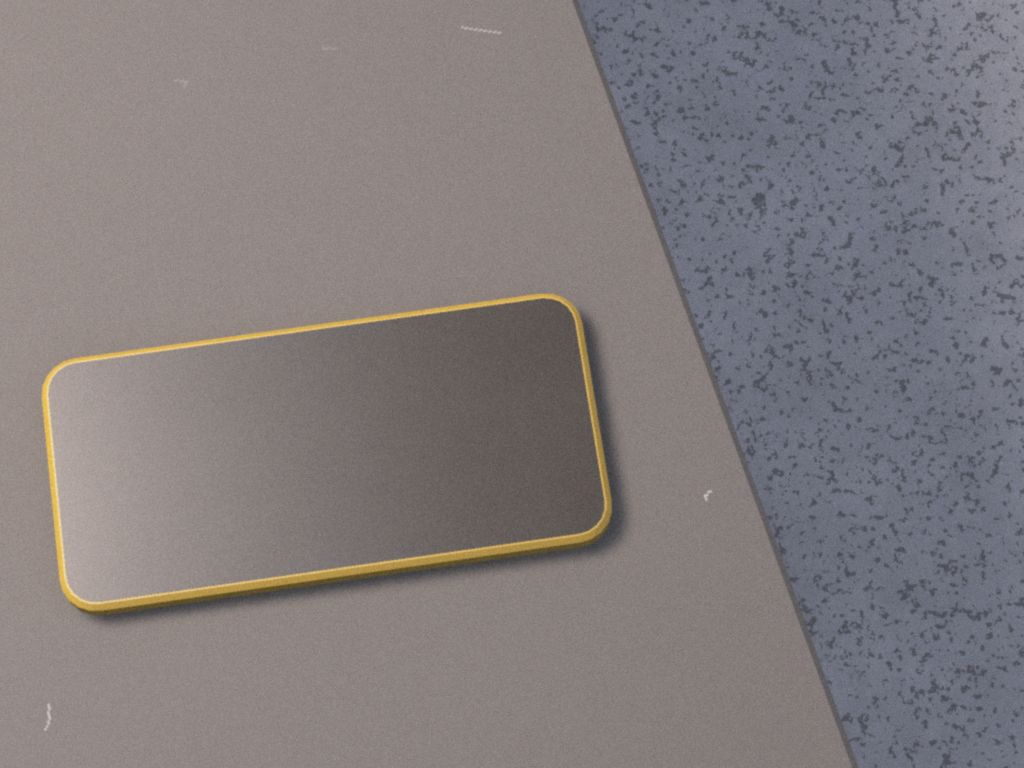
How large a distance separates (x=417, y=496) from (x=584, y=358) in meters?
0.061

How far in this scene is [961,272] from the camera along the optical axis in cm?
147.1

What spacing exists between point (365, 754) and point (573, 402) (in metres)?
0.113

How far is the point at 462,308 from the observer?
81.2 centimetres

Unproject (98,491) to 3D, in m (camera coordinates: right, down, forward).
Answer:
(-0.114, 0.030, 0.795)

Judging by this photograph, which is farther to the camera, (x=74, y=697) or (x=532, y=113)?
(x=532, y=113)

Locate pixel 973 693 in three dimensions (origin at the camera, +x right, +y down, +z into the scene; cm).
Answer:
(22.4, 15.0, 139.9)

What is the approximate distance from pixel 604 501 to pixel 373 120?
0.445 feet

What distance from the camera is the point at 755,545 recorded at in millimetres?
797

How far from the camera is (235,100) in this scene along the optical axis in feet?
2.763

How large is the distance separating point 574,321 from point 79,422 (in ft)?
0.462

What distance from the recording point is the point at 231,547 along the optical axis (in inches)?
31.07

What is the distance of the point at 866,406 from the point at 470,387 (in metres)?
0.671

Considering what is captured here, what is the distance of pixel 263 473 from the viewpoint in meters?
0.796

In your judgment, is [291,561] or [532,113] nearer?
[291,561]

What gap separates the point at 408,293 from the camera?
0.822 metres

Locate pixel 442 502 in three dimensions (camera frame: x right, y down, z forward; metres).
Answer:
(-0.019, 0.033, 0.793)

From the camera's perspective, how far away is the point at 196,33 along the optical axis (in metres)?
0.849

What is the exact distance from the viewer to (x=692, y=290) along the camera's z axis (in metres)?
1.469

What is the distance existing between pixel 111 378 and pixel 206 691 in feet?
0.303
